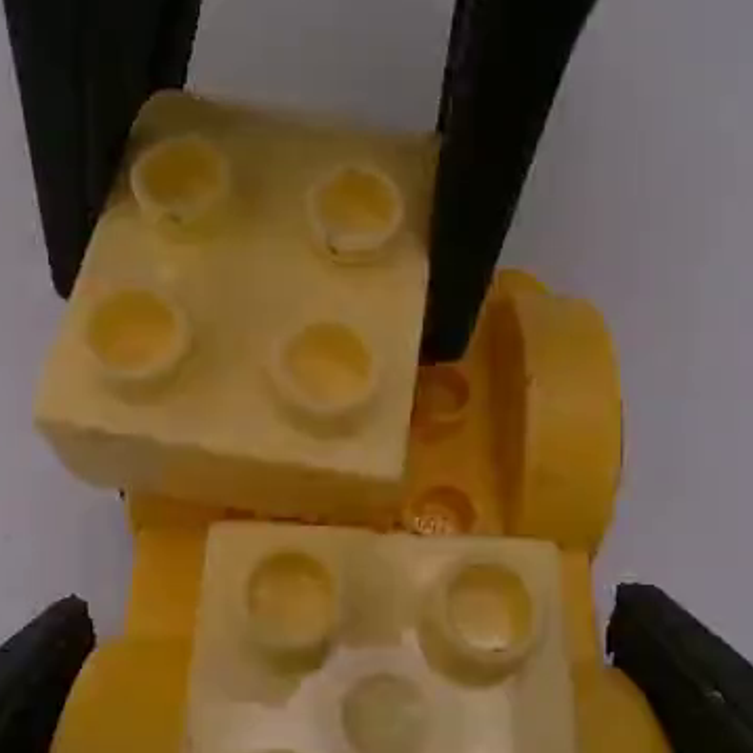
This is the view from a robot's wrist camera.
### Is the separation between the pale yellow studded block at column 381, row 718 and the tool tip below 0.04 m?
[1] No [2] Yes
[2] Yes

